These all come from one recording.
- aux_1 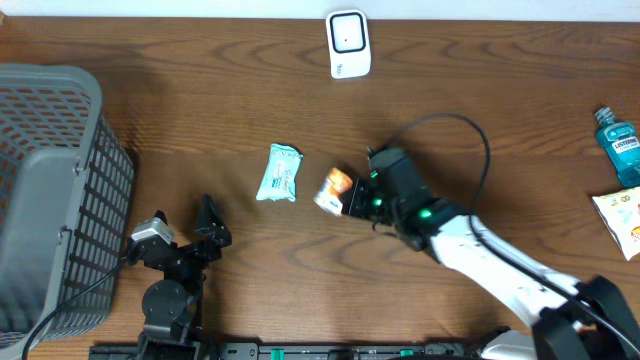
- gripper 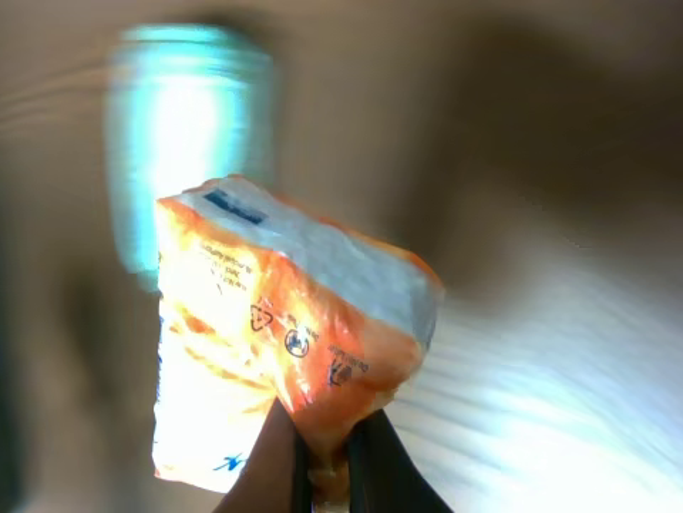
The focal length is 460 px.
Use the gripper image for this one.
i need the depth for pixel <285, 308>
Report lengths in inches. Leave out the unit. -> 3.1
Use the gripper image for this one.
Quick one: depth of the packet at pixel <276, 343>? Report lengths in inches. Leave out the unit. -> 3.1
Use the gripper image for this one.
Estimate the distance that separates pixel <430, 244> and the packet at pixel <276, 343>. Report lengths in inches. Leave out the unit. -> 4.0
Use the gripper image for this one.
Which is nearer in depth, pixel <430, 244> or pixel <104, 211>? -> pixel <430, 244>
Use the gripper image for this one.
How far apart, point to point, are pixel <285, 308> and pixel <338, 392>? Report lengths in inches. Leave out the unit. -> 0.7
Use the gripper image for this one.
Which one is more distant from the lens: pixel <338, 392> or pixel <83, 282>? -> pixel <83, 282>
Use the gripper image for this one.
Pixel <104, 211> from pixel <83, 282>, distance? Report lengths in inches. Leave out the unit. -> 2.5
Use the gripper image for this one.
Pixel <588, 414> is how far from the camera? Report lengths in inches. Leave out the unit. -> 5.7
